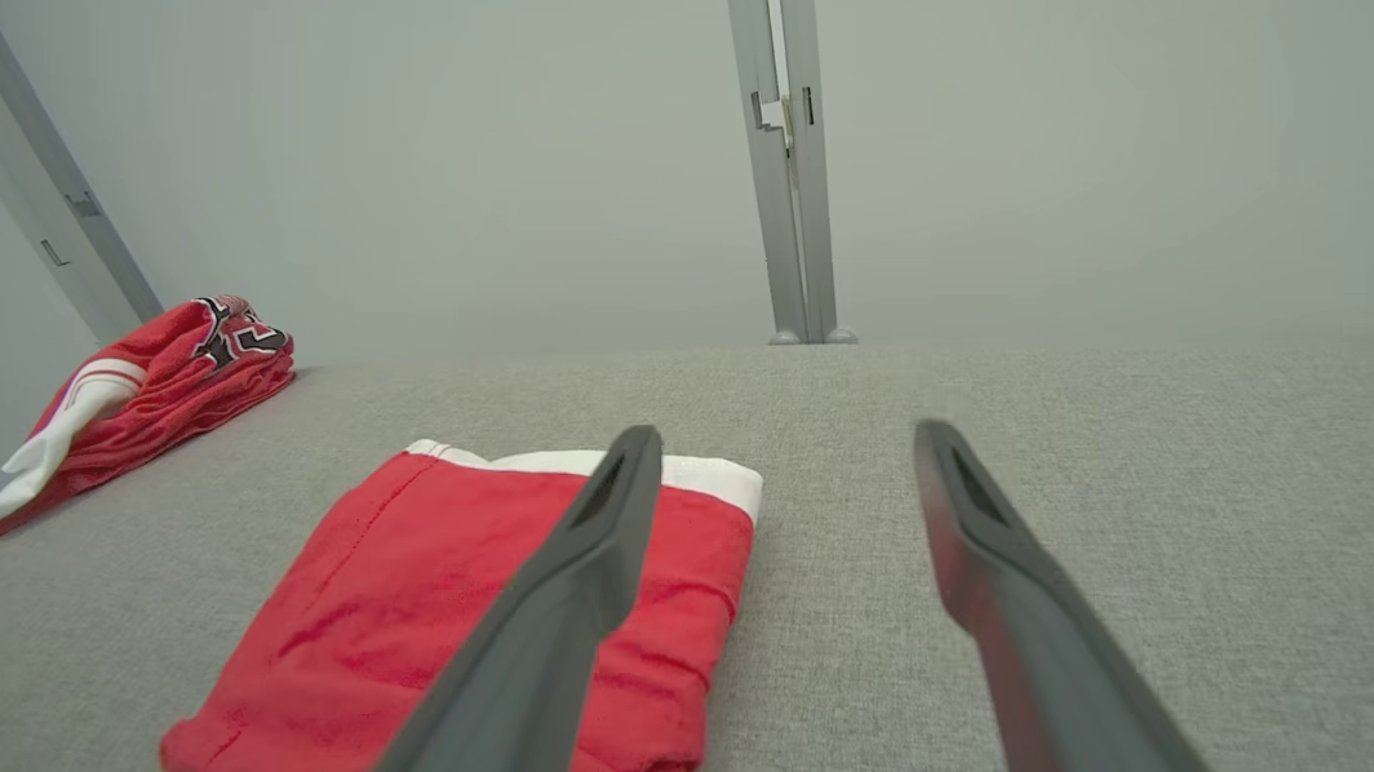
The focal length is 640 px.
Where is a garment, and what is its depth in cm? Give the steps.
Location: (204, 359)
Opposite edges: (94, 357), (148, 461)
Apparent size = sqrt((148 - 94)**2 + (461 - 357)**2) = 117 px
True size ~ 7.9 cm
Depth = focal length * true size / apparent size = 640 * 7.9 / 117 = 43.2 cm
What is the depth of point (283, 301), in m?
0.91
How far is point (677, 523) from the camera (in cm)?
23.3
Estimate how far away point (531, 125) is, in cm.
70.2
